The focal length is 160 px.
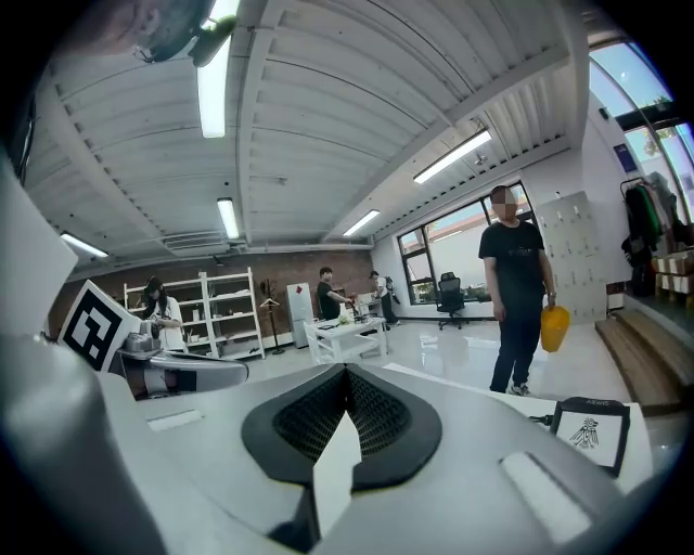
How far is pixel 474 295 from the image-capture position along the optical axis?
10.218 ft

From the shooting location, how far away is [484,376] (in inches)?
49.72

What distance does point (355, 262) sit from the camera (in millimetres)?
5292

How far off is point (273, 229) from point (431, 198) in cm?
370.7

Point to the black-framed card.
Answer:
(591, 434)

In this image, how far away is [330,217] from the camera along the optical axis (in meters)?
3.56

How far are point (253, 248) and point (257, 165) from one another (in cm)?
229.5

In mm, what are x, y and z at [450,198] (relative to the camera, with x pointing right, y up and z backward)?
(2253, 1845, -3023)

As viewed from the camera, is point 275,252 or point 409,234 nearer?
point 275,252

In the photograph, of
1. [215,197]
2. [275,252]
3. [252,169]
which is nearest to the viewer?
[252,169]

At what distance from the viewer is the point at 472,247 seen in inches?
121.72

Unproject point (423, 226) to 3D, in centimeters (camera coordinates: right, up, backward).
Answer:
(205.0, 154.4, -407.6)

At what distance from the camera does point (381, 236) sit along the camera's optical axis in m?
5.09

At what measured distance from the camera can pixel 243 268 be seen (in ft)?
12.02

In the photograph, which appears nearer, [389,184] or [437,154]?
[437,154]

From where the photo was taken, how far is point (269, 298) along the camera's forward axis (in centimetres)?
349.9

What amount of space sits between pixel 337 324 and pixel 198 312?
128.59 inches

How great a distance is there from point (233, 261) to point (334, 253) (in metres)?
2.81
